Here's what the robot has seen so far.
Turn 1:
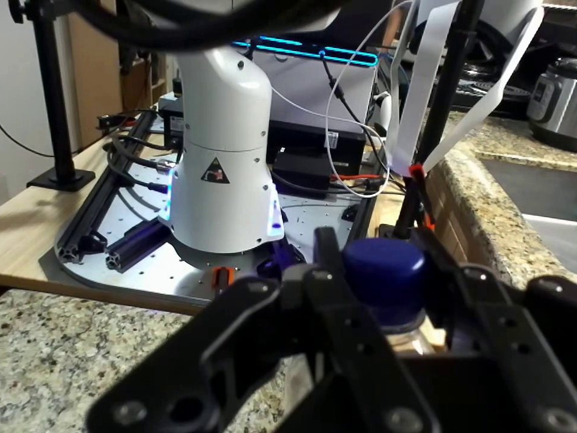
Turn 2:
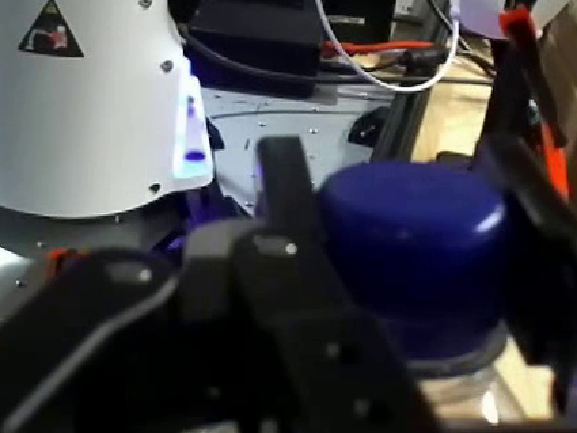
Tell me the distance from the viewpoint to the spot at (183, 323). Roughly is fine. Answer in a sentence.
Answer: The camera sees the spot at (183, 323) at a depth of 12 cm.
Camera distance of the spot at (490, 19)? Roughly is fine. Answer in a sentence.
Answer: Along the camera's viewing axis, the spot at (490, 19) is 65 cm out.
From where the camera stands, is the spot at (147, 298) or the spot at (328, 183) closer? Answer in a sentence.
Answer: For the spot at (147, 298) versus the spot at (328, 183), closer to the camera is the spot at (147, 298).
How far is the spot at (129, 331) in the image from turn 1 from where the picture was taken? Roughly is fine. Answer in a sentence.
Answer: Relative to the camera, the spot at (129, 331) in the image from turn 1 sits at a depth of 42 cm.
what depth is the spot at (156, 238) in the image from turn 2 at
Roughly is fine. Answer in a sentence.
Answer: Along the camera's viewing axis, the spot at (156, 238) in the image from turn 2 is 61 cm out.
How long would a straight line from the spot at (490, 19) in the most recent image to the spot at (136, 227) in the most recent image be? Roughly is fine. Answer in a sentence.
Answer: Measured in 3D, the distance from the spot at (490, 19) in the most recent image to the spot at (136, 227) in the most recent image is 27 cm.
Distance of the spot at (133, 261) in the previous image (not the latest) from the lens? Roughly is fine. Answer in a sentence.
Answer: The camera sees the spot at (133, 261) in the previous image (not the latest) at a depth of 60 cm.
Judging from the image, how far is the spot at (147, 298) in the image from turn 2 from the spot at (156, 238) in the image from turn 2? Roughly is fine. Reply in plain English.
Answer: Straight-line distance, the spot at (147, 298) in the image from turn 2 to the spot at (156, 238) in the image from turn 2: 50 cm.
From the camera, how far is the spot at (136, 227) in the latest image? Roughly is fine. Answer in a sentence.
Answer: The z-distance from the camera to the spot at (136, 227) in the latest image is 62 cm.
